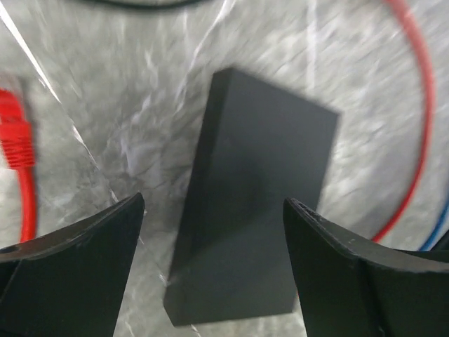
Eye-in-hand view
In the image, the sideways direction away from the red plug for the gripper is right.
To reach the black box @ (264, 147), the red plug would have to move horizontally in the image, toward the right.
